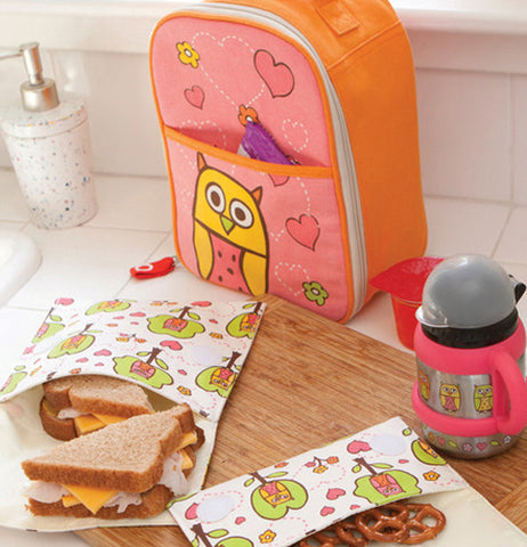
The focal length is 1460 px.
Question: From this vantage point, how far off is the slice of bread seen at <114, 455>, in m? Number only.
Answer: 1.11

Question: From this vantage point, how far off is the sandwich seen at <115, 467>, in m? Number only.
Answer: 1.10

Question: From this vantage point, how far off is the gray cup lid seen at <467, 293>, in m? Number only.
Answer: 1.07

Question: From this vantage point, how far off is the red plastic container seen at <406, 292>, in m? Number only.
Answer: 1.28

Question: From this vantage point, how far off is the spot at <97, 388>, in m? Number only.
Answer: 1.21

